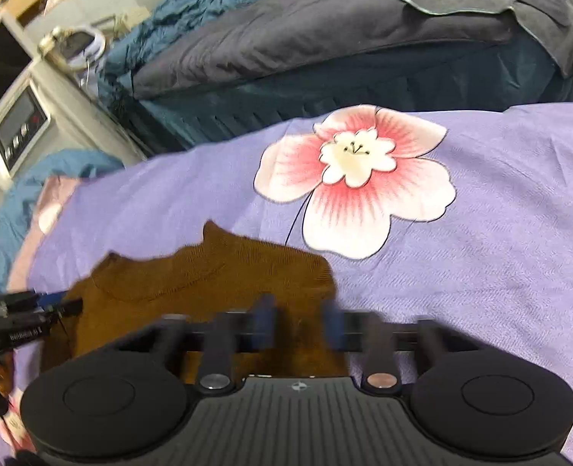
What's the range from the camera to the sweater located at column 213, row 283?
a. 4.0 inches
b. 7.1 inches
b
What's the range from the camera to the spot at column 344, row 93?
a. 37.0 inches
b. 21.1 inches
b
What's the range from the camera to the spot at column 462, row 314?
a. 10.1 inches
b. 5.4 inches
b
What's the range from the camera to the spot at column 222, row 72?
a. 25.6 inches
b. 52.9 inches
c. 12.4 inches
a
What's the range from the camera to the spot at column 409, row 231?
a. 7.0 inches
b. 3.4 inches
a
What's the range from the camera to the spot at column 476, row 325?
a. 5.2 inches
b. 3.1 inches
a
